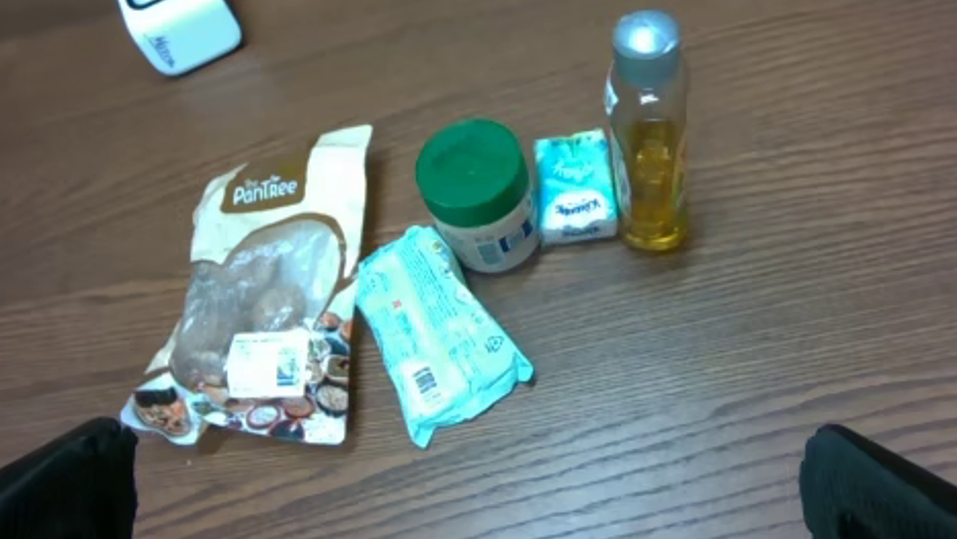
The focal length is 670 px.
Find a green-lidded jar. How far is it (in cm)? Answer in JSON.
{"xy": [474, 173], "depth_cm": 38.7}
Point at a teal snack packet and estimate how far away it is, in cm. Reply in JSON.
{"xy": [455, 361], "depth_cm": 38.8}
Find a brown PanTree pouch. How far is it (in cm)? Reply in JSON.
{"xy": [251, 365], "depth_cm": 40.8}
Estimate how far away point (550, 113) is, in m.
0.507
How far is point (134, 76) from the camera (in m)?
0.660
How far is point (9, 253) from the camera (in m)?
0.562
